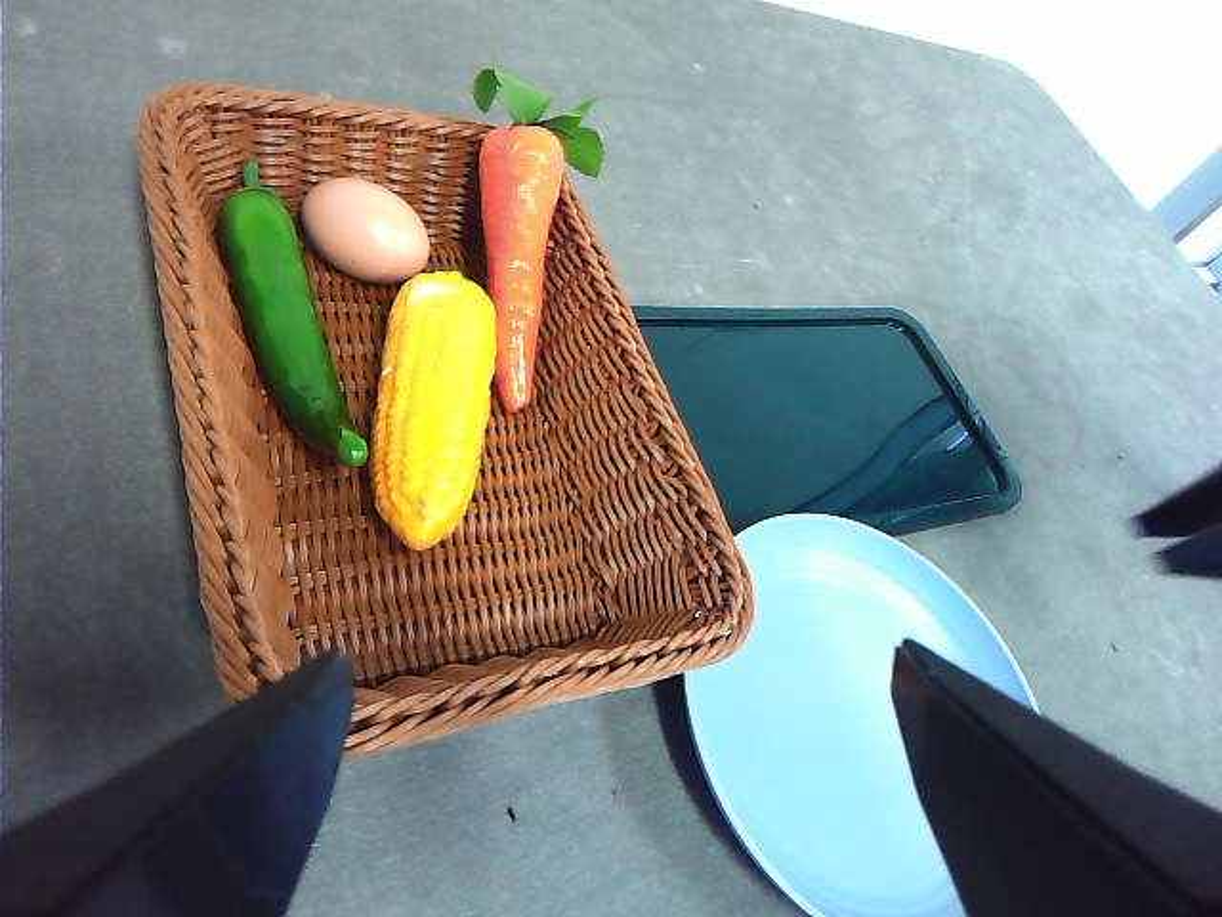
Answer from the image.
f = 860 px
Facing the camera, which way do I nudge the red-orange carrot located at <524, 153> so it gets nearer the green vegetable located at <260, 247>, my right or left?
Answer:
right
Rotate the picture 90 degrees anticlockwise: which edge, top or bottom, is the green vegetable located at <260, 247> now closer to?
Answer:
bottom
